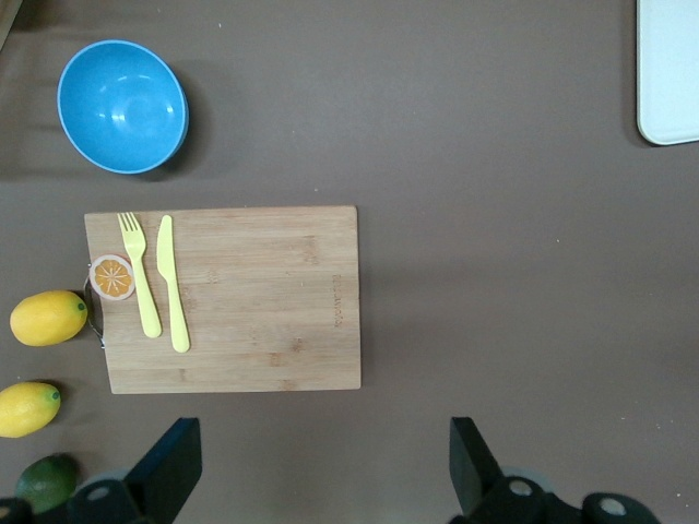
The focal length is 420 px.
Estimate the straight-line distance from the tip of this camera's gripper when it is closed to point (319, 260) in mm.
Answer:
367

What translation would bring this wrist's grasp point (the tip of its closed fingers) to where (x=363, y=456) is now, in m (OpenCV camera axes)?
(0.025, 0.204, 0.426)

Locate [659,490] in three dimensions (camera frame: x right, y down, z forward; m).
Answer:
(0.438, 0.321, 0.602)

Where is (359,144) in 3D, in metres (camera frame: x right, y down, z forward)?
(0.008, -0.147, 0.508)

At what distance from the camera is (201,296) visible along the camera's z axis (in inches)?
20.91

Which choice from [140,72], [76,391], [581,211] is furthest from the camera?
[76,391]

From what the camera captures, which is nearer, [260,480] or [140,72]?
[140,72]

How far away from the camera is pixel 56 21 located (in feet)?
1.58

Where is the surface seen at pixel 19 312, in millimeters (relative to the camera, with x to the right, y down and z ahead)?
(-393, 54, 494)

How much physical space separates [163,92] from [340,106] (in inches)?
7.99

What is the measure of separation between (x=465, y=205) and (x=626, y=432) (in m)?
0.40

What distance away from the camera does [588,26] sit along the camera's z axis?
1.586 ft

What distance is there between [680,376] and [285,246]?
0.56 m

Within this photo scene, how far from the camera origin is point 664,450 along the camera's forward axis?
0.59 m

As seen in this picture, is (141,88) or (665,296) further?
(665,296)

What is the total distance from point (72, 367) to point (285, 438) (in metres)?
0.30

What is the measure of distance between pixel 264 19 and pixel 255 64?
51mm

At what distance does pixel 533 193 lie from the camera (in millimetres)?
520

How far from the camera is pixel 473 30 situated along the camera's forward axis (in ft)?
1.59

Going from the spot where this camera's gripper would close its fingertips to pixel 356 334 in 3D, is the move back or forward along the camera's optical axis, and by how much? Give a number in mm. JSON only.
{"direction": "forward", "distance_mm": 378}

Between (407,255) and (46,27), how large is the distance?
49.8cm

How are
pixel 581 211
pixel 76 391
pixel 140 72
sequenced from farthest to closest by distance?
pixel 76 391 > pixel 581 211 > pixel 140 72

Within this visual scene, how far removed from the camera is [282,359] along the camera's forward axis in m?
0.55

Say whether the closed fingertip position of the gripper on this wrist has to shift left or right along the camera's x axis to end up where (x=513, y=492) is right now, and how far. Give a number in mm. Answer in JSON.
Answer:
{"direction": "right", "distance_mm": 49}

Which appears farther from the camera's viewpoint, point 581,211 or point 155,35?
point 581,211

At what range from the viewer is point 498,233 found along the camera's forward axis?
53.0 centimetres

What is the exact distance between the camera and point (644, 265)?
0.54 metres
